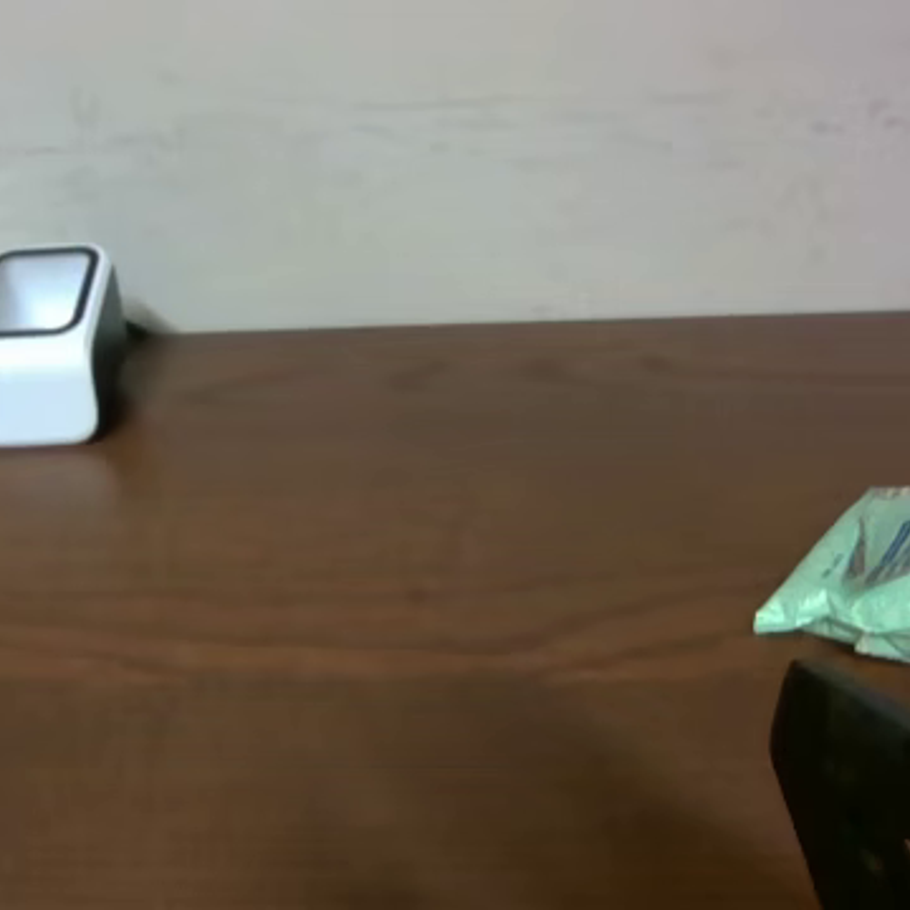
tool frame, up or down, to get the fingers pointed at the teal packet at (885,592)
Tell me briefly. It's down.
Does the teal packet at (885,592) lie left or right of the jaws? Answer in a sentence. To center on the teal packet at (885,592), the arm must translate right.
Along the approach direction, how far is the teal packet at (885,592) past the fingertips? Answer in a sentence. The fingertips would draw level with the teal packet at (885,592) after a forward move of 7 inches.
